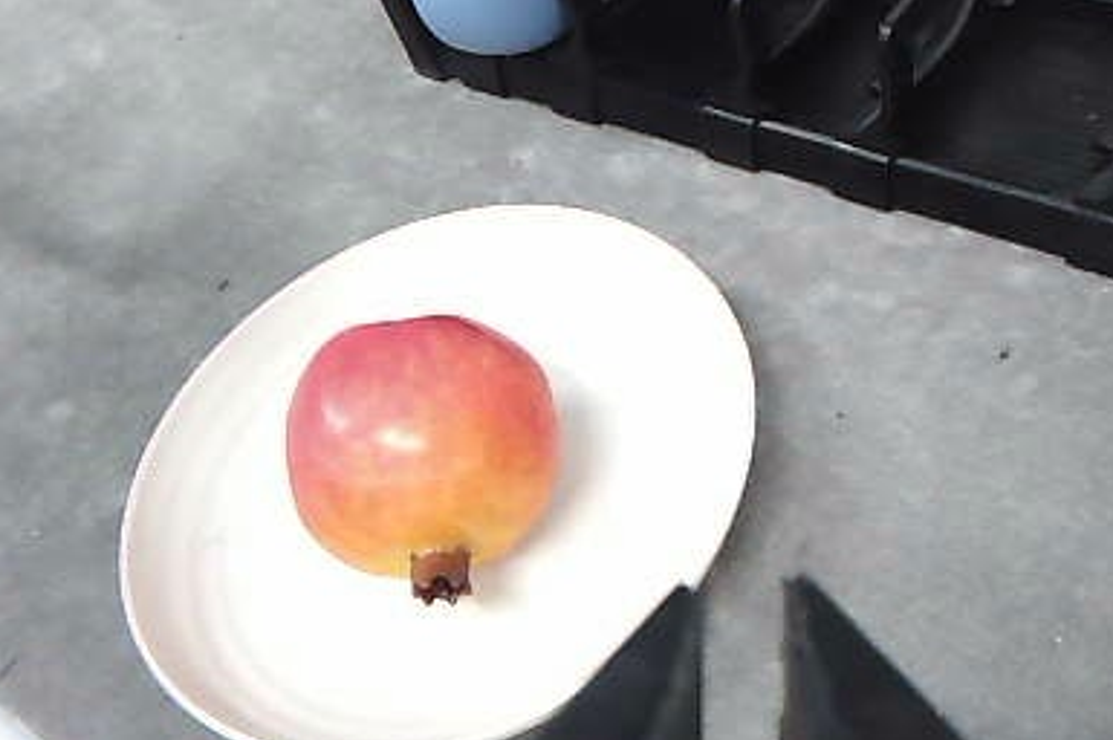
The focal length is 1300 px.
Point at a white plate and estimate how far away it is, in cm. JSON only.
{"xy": [304, 657], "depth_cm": 38.7}
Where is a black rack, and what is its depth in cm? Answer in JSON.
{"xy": [993, 99], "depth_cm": 48.7}
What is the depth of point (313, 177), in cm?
54.3
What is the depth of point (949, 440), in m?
0.403
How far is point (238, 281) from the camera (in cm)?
51.1
